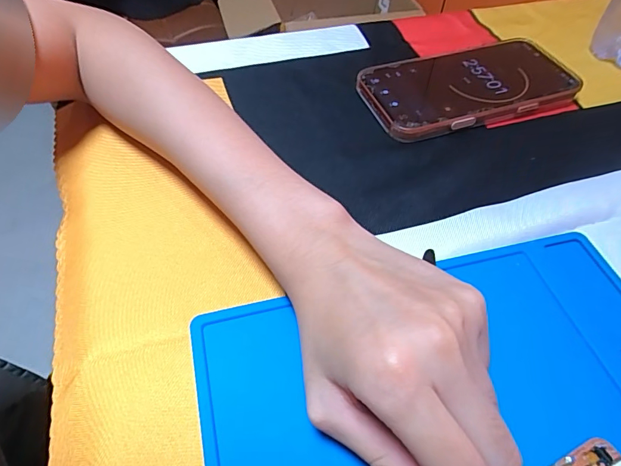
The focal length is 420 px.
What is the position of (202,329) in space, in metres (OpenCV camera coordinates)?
(-0.053, 0.047, 0.206)

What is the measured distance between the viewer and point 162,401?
0.187 m

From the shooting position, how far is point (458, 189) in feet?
0.880

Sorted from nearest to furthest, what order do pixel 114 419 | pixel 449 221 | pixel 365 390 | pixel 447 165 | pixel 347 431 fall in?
pixel 365 390, pixel 347 431, pixel 114 419, pixel 449 221, pixel 447 165

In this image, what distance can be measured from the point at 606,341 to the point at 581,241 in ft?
0.205

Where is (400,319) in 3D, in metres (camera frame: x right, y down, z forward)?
(0.031, 0.030, 0.143)

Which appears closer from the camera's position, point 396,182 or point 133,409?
point 133,409

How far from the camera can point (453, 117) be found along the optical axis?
0.982 feet

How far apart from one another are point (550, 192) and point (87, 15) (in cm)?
32.5

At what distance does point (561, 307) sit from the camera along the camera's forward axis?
0.221 meters

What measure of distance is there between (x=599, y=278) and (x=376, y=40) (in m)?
0.276

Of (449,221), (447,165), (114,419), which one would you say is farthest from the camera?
(447,165)

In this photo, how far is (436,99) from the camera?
319 mm

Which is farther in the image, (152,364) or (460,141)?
(460,141)

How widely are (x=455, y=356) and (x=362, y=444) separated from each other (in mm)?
52

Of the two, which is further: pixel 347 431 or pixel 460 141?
pixel 460 141

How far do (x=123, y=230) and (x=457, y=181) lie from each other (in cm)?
20.9

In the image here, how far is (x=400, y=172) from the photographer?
277mm

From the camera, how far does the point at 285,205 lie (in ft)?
0.666

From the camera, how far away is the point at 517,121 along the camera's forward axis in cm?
31.9

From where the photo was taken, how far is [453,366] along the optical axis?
13.5 centimetres

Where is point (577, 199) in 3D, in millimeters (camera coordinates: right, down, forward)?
(169, -21, 266)

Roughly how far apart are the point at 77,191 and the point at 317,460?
21.3 cm
